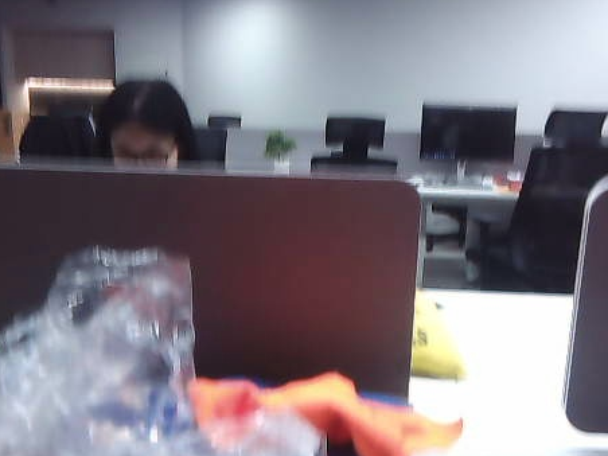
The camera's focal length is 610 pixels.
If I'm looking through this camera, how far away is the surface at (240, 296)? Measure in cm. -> 77.8 cm
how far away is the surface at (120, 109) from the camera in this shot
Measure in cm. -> 139.0 cm
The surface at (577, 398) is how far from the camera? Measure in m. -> 0.781 m
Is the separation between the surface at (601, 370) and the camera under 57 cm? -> No
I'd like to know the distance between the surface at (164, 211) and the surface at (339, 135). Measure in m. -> 2.592 m
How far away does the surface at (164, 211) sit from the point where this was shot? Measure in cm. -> 76.3 cm
